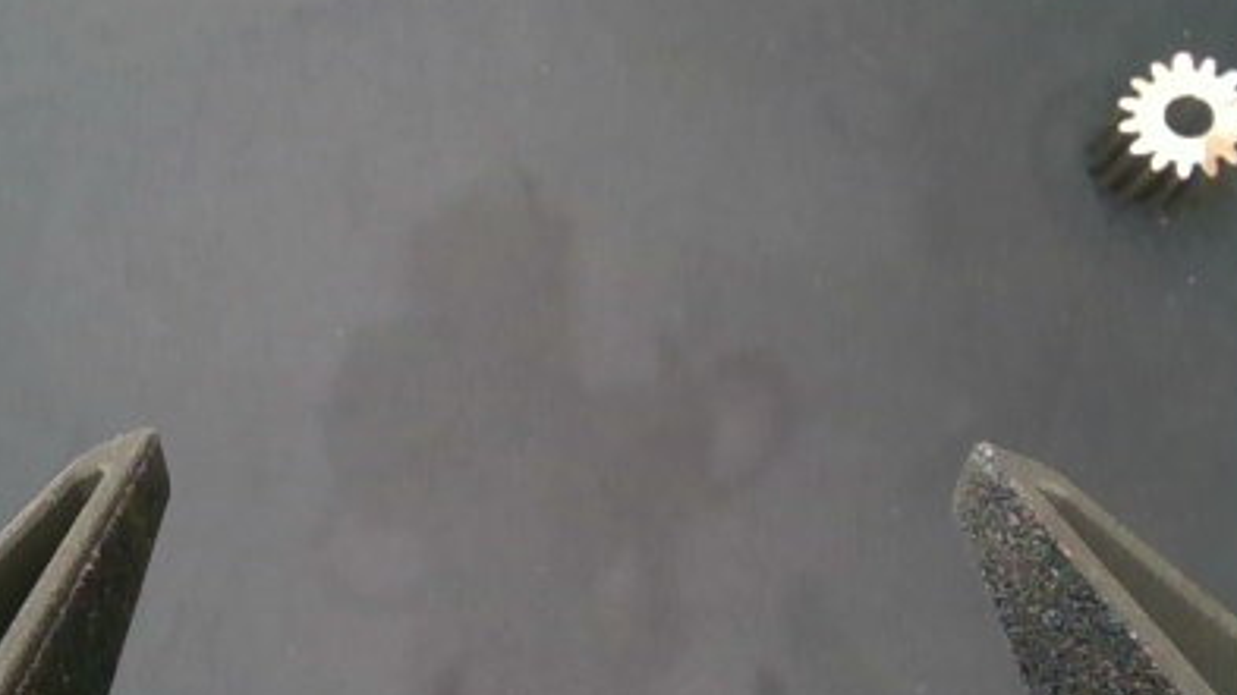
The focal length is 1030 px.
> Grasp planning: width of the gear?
about 40 mm
